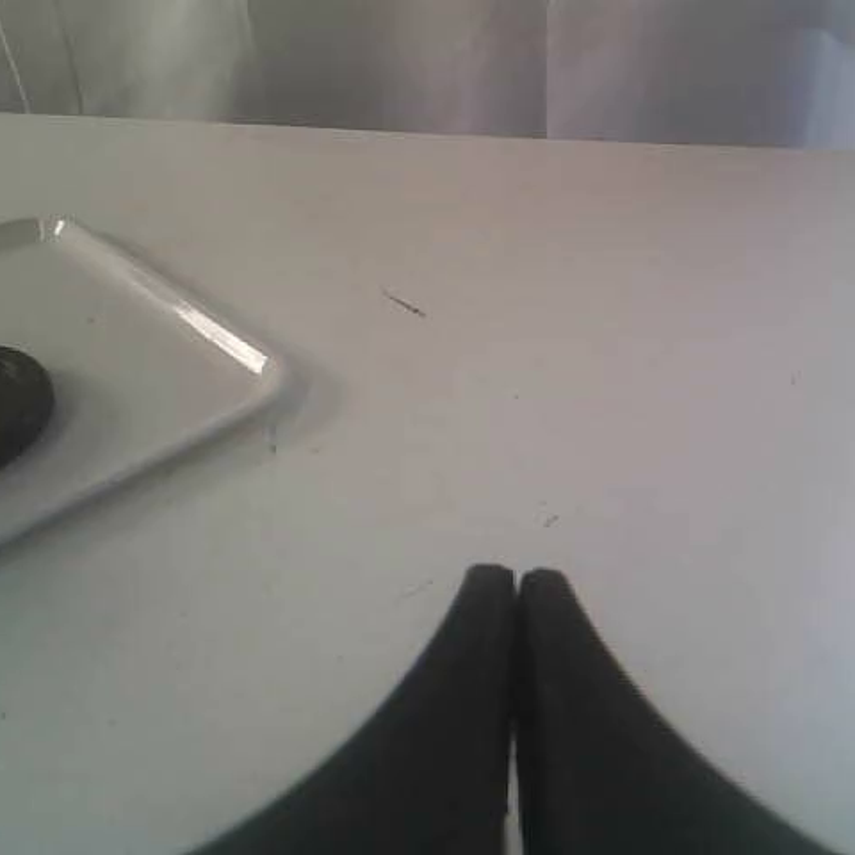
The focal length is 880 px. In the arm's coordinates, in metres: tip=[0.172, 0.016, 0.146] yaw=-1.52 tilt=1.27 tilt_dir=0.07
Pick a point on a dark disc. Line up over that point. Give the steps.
Dark disc: at (2, 399)
Where the gripper would land: below the image
Error right in the image ≈ -0.215 m
Error up in the image ≈ 0.214 m
Image right, in the arm's axes = (cos(yaw), sin(yaw)) = (cos(-1.52), sin(-1.52)) = (0.051, -0.999)
Image up, in the arm's axes = (-sin(yaw), cos(yaw)) = (0.999, 0.051)
Move = error right · image right + error up · image up = -0.215 · (0.051, -0.999) + 0.214 · (0.999, 0.051) = (0.203, 0.226) m
Target = tip + move = (0.172, 0.016) + (0.203, 0.226) = (0.375, 0.242) m
Length of the move = √(0.203² + 0.226²) = 0.304 m
Lined up before moving (within 0.02 m)? 0.304 ≥ 0.02, so no
